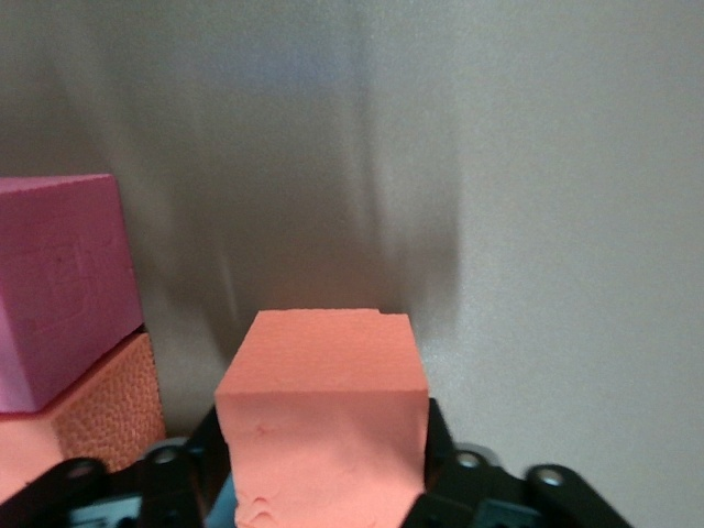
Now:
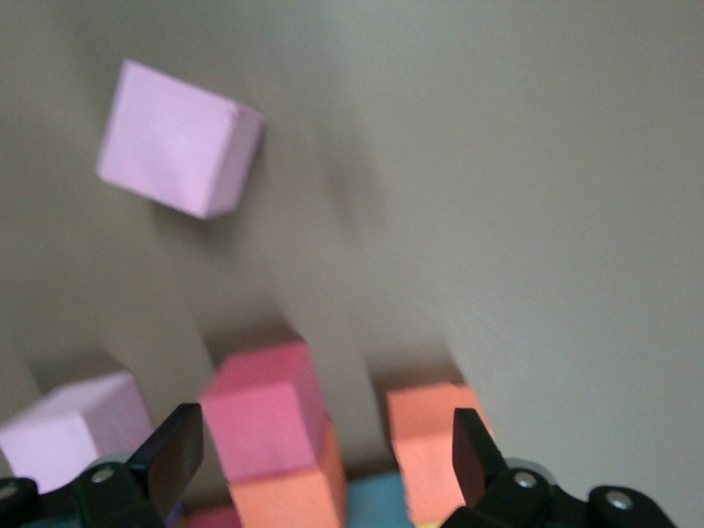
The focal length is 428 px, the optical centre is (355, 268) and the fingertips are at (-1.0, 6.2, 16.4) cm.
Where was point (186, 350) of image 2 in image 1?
out of view
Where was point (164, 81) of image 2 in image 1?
out of view
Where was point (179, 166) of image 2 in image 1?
out of view
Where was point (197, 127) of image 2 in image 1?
out of view
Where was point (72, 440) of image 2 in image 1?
out of view
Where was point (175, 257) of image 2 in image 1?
out of view
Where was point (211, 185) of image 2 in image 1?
out of view
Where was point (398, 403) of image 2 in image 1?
[268, 325]
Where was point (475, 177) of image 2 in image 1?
out of view
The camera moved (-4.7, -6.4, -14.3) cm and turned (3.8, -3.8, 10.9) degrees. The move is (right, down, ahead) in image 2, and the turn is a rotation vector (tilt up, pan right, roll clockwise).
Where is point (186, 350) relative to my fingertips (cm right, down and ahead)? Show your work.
In image 1: out of view, so can't triangulate
Depth by eye ≈ 31.1 cm
Right of the camera = (x − centre x) × depth / focal length = (186 − 355) × 31.1 / 428 = -12.3 cm
Down from the camera = (y − centre y) × depth / focal length = (350 − 268) × 31.1 / 428 = 6.0 cm
From the fingertips = (right, down, depth) − fingertips = (-12.3, 6.0, 31.1) − (-1.0, 6.2, 16.4) = (-11.3, -0.2, 14.7) cm
Is that point where the fingertips would close? no
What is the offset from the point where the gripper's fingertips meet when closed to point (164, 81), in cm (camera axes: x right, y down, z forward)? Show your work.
In image 1: out of view, so can't triangulate
Depth by eye ≈ 21.6 cm
Right of the camera ≈ -9.8 cm
Down from the camera ≈ -9.5 cm
From the fingertips = (right, down, depth) − fingertips = (-9.8, -9.5, 21.6) − (-1.0, 6.2, 16.4) = (-8.8, -15.7, 5.2) cm
Is that point where the fingertips would close? no
